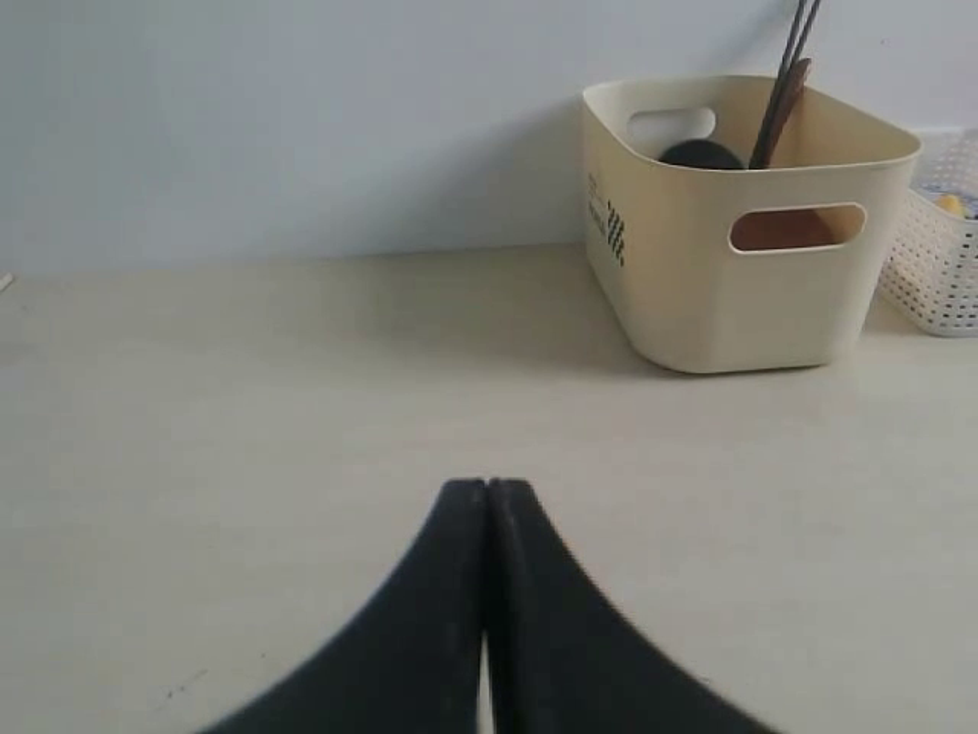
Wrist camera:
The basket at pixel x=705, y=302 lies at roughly 0.46 m from the camera.
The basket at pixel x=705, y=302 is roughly 0.22 m across.
